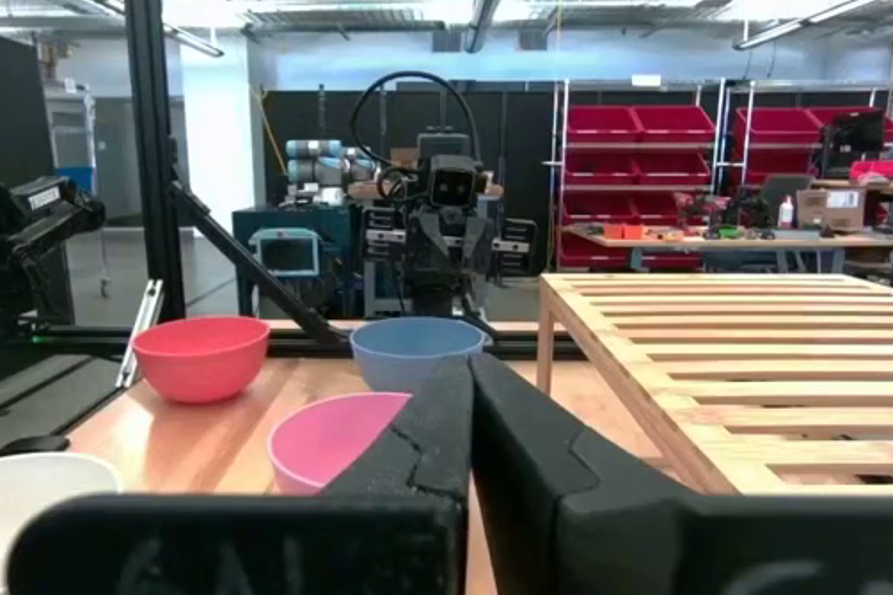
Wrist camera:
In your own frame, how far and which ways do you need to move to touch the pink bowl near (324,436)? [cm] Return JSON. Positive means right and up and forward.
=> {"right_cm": -7.7, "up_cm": -22.2, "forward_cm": 28.7}
